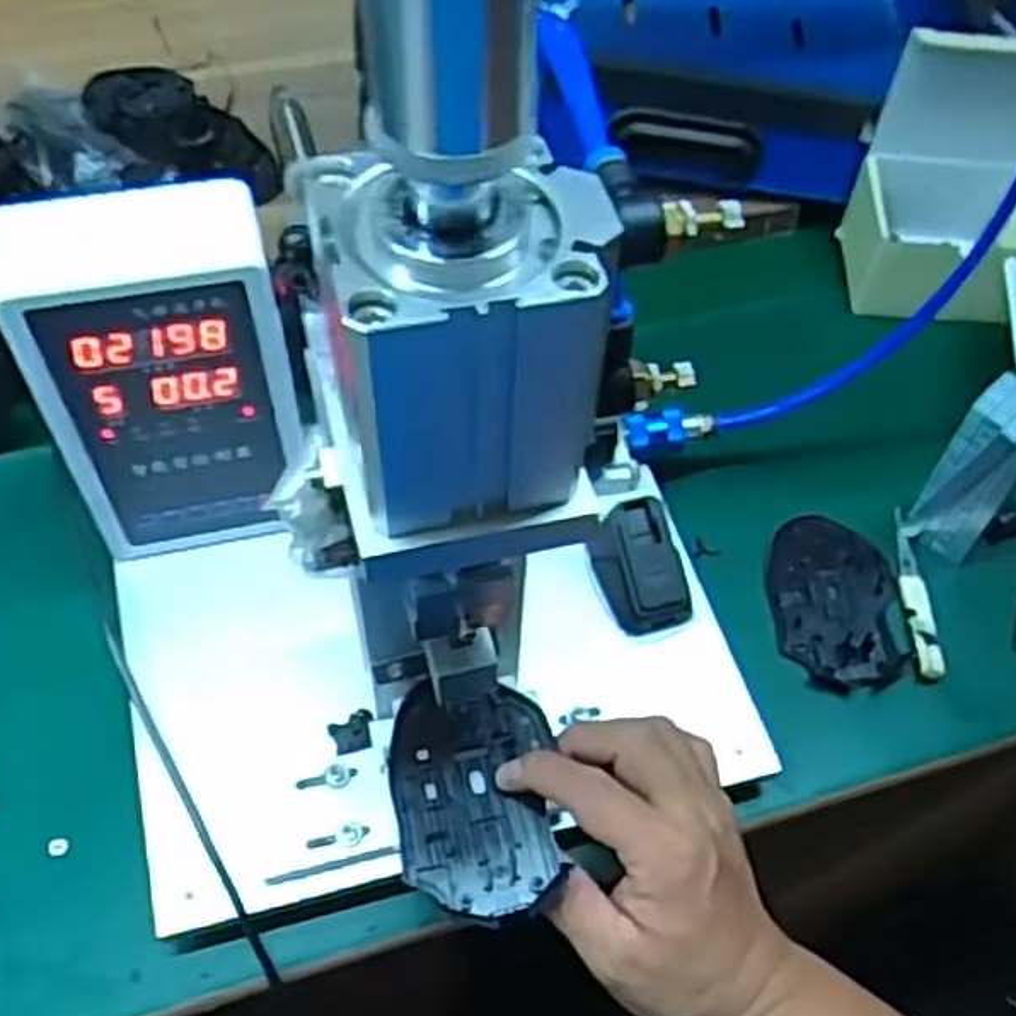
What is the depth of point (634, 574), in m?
0.54
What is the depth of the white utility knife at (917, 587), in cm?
60.4
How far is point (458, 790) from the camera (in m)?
0.46
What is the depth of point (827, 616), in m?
0.59
